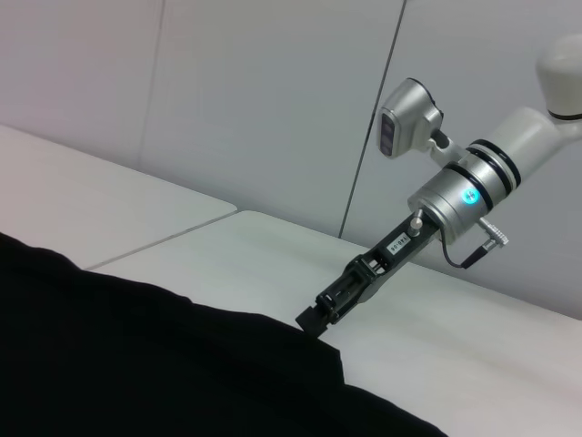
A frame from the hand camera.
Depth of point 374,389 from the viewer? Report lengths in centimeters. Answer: It's about 47.7 cm away.
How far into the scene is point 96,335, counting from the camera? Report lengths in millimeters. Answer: Approximately 445 mm.
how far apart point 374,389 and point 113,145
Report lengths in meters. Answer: Around 0.701 m, point to point.
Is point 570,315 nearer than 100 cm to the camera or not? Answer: yes
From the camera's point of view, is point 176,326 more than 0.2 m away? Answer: yes
